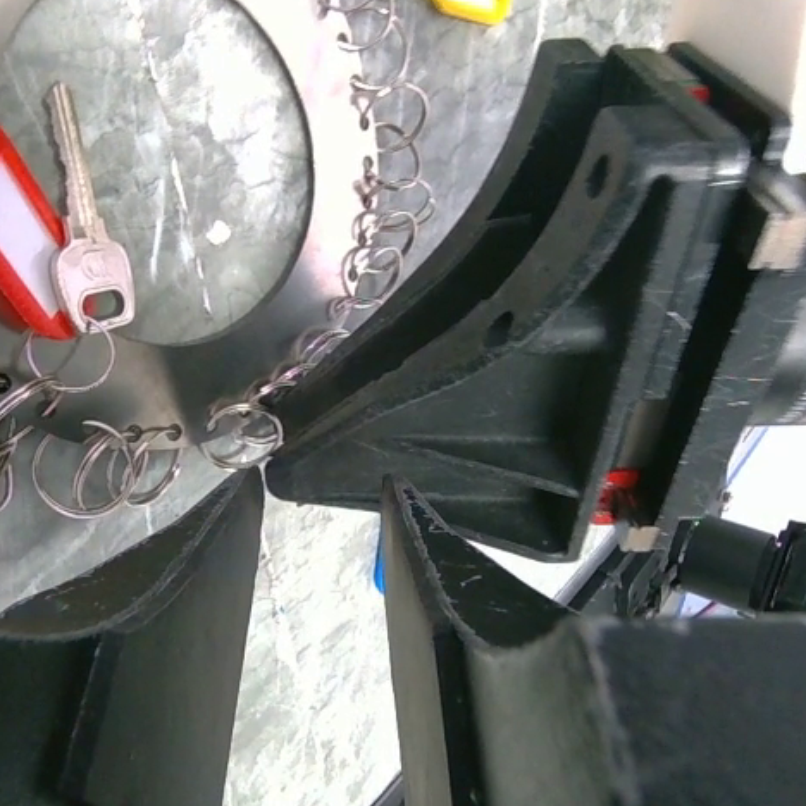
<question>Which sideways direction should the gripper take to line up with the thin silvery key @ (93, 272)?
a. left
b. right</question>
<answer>a. left</answer>
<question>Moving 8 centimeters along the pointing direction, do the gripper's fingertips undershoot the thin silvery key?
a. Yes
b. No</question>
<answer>b. No</answer>
